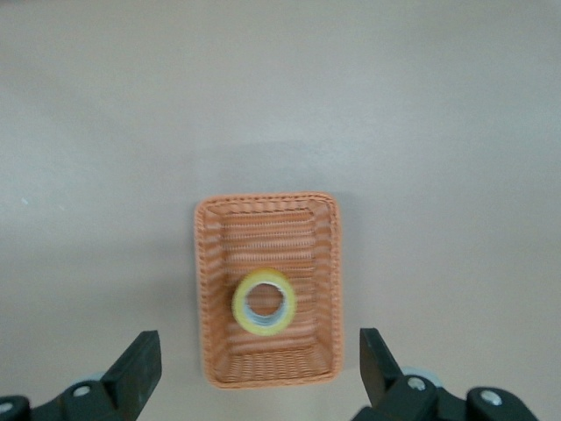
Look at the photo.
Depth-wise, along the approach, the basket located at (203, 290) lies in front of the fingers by 0.412m.
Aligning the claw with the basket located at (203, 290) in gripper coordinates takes 0.121m left and 0.125m down.
